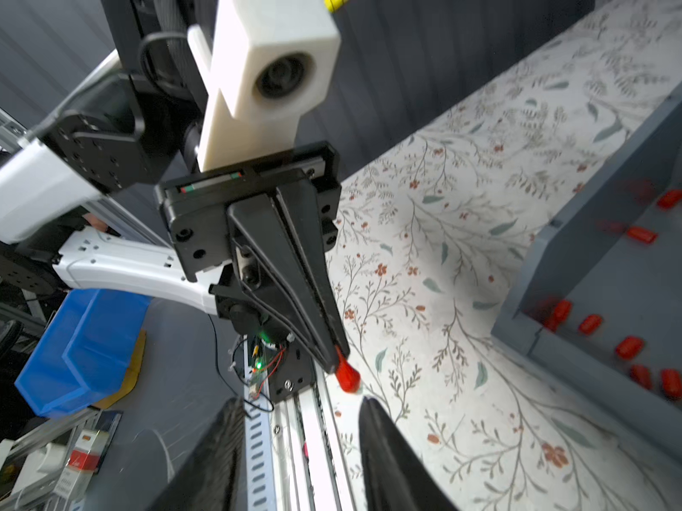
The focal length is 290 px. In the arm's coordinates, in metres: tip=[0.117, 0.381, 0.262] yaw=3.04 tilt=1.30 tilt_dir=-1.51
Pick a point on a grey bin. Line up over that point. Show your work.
Grey bin: at (636, 268)
Spot straight below the gripper: (449, 508)
Error right in the image ≈ 0.224 m
Error up in the image ≈ 0.153 m
Image right, in the arm's axes = (cos(yaw), sin(yaw)) = (cos(3.04), sin(3.04)) = (-0.995, 0.101)
Image up, in the arm's axes = (-sin(yaw), cos(yaw)) = (-0.101, -0.995)
Move = error right × image right + error up × image up = 0.224 × (-0.995, 0.101) + 0.153 × (-0.101, -0.995) = (-0.238, -0.130) m
Target = tip + move = (0.117, 0.381) + (-0.238, -0.130) = (-0.121, 0.251) m
Length of the move = √((-0.238)² + (-0.130)²) = 0.271 m
Lined up to begin with (within 0.02 m)? 0.271 ≥ 0.02, so no
